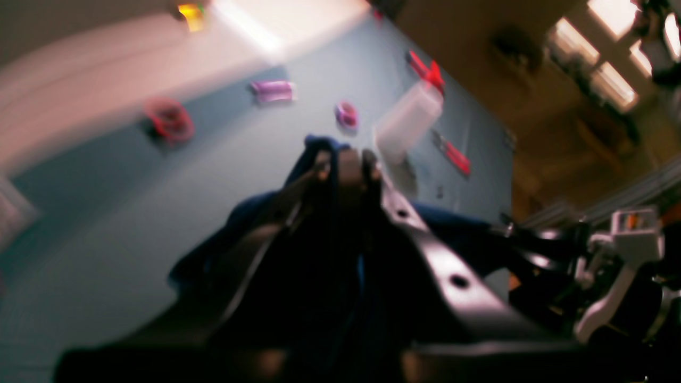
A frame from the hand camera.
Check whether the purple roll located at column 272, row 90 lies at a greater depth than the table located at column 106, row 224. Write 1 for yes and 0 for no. 1
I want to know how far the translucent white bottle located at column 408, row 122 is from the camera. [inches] The depth is 22.5 in.
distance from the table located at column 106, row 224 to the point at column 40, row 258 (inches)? Straight line: 2.2 in.
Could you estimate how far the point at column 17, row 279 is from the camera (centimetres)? I'd say 24.8 cm.
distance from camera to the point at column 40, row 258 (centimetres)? Approximately 26.2 cm.
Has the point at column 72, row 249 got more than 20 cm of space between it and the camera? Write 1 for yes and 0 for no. 1
